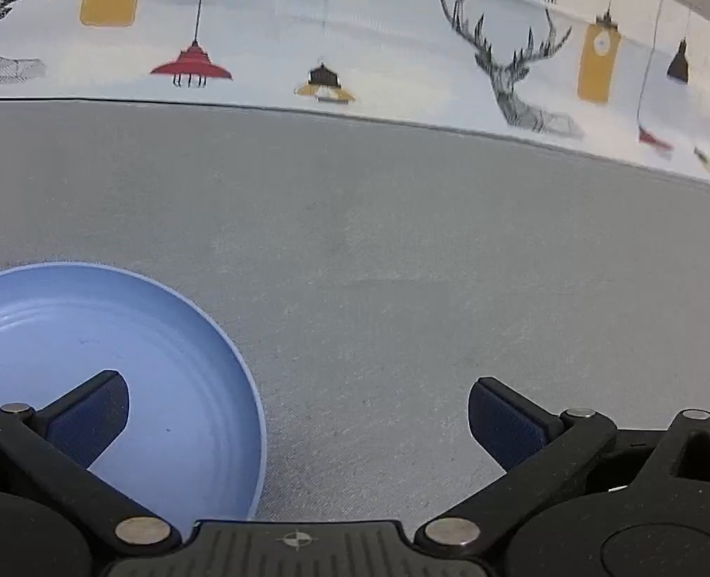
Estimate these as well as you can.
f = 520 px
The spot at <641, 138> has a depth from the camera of 63.3 centimetres.
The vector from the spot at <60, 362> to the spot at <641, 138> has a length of 71.6 centimetres.
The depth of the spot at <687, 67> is 63.7 centimetres.
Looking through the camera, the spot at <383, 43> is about 54.0 centimetres away.
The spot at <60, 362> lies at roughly 23.5 centimetres from the camera.
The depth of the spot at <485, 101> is 55.9 centimetres.
